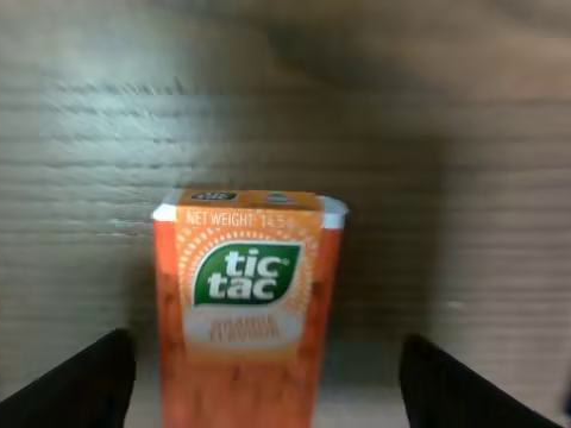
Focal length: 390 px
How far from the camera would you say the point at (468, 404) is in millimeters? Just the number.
68
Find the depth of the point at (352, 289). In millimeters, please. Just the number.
103
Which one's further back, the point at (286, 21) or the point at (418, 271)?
point at (418, 271)
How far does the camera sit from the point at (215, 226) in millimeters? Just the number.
73
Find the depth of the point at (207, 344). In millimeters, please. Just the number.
79
